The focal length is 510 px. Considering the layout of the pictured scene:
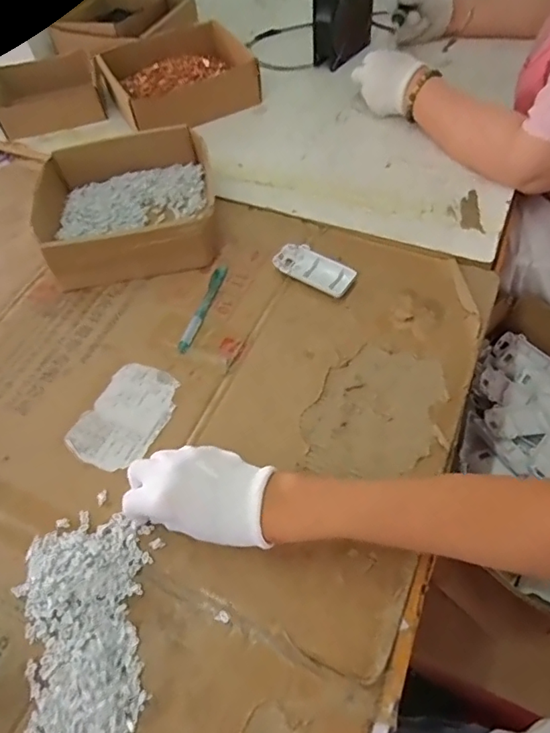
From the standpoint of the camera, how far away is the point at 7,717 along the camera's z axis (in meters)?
0.374

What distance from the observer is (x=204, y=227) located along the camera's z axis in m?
0.584

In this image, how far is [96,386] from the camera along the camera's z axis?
0.530 metres

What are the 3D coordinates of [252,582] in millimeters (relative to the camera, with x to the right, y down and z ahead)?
(-19, 179, 419)

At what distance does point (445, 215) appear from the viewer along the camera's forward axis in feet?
2.070

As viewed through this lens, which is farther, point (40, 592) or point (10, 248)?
point (10, 248)

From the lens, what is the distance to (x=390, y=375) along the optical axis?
52.4cm

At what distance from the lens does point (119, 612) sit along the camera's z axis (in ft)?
1.331

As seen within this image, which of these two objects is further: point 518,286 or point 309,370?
point 518,286

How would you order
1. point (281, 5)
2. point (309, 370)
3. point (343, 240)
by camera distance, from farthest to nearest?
point (281, 5) > point (343, 240) > point (309, 370)

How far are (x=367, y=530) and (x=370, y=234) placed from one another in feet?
1.226

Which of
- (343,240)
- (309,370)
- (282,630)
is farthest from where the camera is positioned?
(343,240)

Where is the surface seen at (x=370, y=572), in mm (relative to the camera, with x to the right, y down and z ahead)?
(78, 169, 414)

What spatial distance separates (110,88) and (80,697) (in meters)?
0.786

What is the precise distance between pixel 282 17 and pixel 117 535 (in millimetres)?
936

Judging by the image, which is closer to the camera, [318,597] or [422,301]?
[318,597]

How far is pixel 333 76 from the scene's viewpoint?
0.817 meters

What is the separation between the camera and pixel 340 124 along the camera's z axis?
75.0 centimetres

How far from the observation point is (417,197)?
25.42 inches

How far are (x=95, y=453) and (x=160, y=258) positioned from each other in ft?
0.782

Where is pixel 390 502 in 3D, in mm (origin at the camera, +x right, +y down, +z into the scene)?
(88, 104, 387)

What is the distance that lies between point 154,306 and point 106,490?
217 millimetres

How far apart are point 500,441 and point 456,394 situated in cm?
20.7
